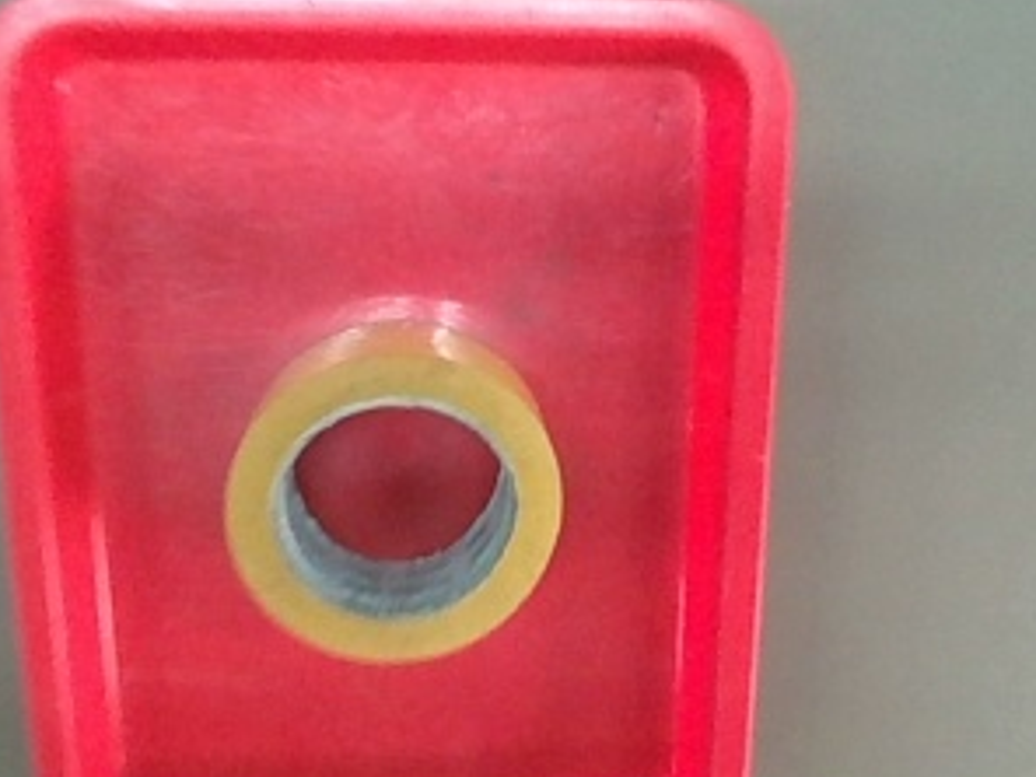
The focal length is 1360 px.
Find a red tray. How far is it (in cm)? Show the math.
Pixel: (425, 229)
Opposite edges: (1, 442), (768, 442)
Apparent span = 768 − 1 = 767 px
Actual span ≈ 26.6 cm
Distance = focal length × actual span / apparent span = 1360 × 26.6 / 767 = 47.2 cm
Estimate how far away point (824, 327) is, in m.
0.502
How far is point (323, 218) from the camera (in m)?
0.474
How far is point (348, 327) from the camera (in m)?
0.486
